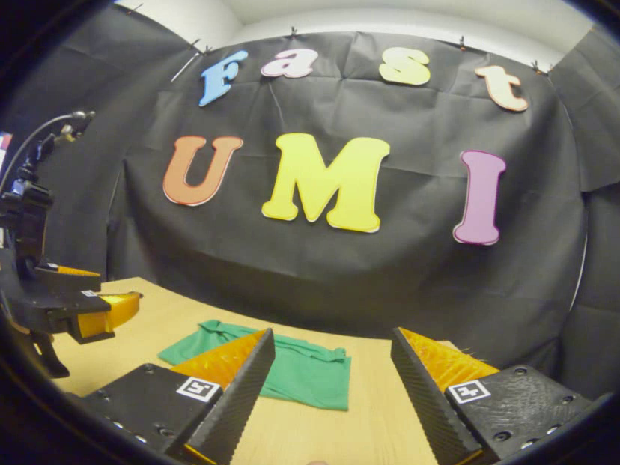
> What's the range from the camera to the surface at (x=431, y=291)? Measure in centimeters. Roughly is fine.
About 60 centimeters
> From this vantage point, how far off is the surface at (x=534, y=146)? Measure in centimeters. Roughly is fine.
About 49 centimeters
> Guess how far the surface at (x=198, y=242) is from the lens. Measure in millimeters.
About 738 millimeters
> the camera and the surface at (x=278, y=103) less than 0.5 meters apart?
No
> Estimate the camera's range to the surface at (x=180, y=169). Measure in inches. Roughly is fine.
About 31 inches
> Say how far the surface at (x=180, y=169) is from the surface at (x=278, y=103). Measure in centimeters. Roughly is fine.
About 45 centimeters
